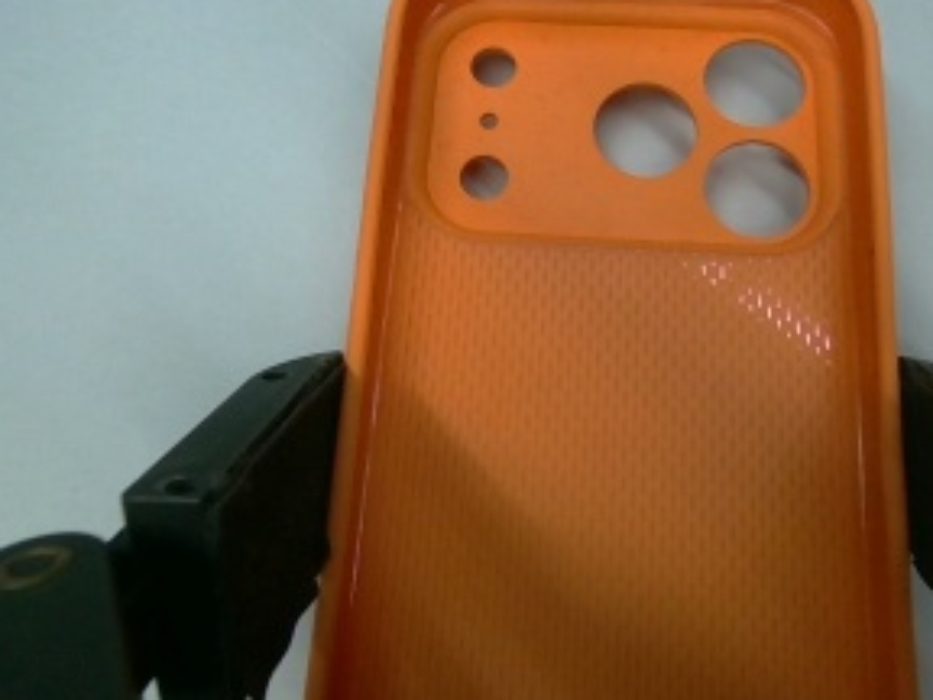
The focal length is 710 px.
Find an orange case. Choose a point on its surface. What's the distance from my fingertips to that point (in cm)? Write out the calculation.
Where the fingertips would meet: at (598, 394), depth ≈ 11.2 cm
Orange case: at (617, 526), depth ≈ 8.5 cm
Forward = object depth - fingertip depth = 8.5 - 11.2 = -2.7 cm
Right of the fingertips ≈ 0.0 cm
Down from the fingertips ≈ 1.4 cm
Total distance = √(forward² + right² + down²) = √((-2.7)² + 0.0² + 1.4²) = 3.0 cm
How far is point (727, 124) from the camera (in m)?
0.099
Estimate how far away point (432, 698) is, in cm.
8.1
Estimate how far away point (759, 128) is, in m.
0.098
